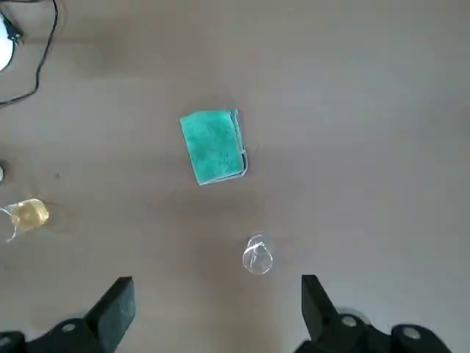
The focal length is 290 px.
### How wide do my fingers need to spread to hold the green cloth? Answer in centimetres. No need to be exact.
Roughly 12 cm.

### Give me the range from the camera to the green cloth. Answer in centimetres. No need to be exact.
Estimated at 58 cm.

